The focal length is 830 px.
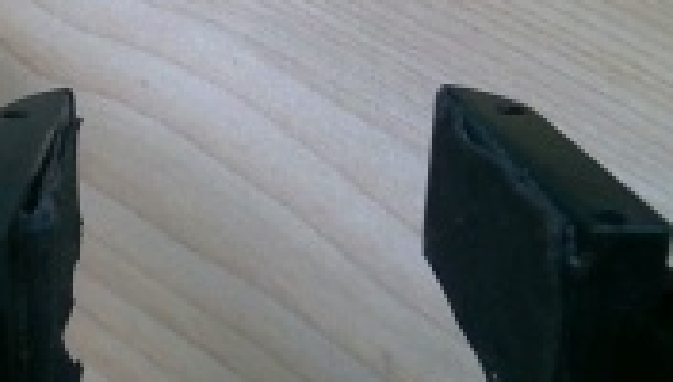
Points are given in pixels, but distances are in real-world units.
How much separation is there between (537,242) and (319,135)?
0.320 feet

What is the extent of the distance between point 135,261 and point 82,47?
0.053 meters

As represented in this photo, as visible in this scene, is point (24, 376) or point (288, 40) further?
point (288, 40)

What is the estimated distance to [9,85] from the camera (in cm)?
17.5

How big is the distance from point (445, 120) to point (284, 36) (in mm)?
89

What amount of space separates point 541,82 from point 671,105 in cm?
2.5

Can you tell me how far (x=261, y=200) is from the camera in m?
0.168

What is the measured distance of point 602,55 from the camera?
184 mm

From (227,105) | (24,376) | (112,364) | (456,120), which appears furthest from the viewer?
(227,105)

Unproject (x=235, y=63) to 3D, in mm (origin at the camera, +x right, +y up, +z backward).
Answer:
(-22, 28, -180)

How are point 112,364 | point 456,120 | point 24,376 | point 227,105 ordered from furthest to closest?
point 227,105 → point 112,364 → point 456,120 → point 24,376

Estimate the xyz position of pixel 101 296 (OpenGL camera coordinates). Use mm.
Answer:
(-46, -21, -159)

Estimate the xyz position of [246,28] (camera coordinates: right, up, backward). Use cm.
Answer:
(-2.0, 3.6, -18.3)

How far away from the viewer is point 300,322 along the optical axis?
16.0 centimetres

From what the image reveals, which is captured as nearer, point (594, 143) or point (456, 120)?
point (456, 120)

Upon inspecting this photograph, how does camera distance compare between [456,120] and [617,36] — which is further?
[617,36]

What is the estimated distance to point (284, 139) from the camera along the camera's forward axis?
0.174 m

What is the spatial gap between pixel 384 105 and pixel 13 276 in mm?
117

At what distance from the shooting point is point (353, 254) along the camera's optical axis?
0.542ft

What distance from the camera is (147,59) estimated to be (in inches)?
7.06

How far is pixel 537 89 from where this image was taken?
18.0 cm

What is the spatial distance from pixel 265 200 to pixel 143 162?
27 mm

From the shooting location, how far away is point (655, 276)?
0.077 metres
